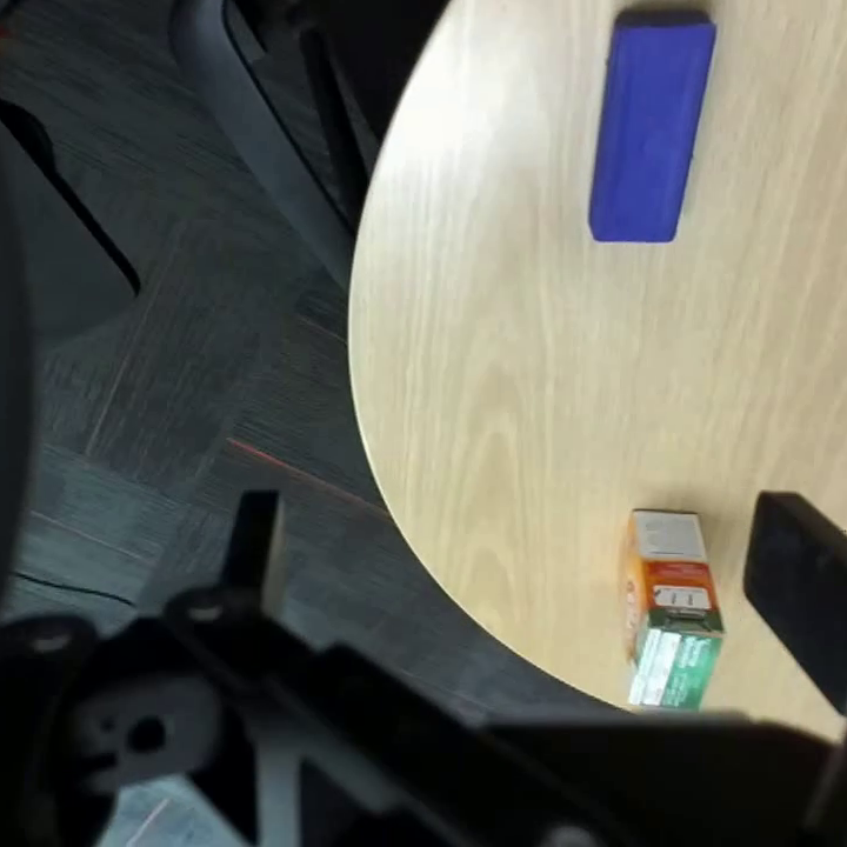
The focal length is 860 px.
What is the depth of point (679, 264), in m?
0.563
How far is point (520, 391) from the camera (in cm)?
63.4
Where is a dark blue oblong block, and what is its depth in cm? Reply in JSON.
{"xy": [652, 128], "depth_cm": 49.1}
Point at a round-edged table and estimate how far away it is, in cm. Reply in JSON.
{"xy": [487, 354], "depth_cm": 61.8}
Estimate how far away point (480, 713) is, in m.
2.173
